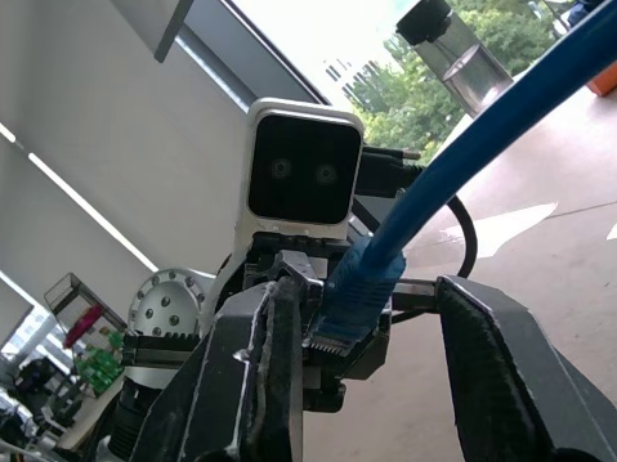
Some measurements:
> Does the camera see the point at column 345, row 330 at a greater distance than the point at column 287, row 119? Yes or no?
No
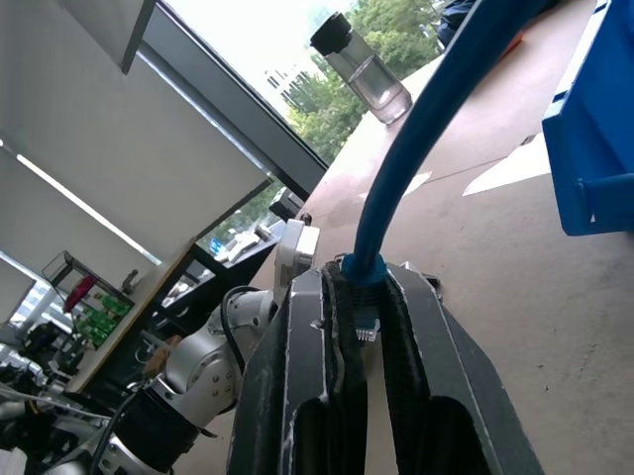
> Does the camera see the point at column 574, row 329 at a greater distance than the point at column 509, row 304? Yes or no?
No
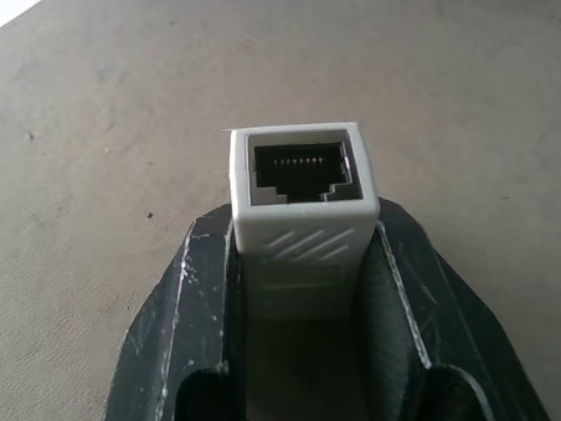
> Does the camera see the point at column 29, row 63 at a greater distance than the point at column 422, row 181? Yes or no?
Yes
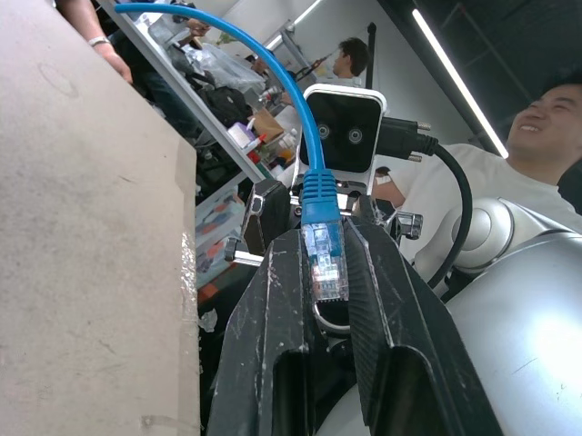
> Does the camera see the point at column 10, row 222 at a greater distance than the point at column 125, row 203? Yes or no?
No
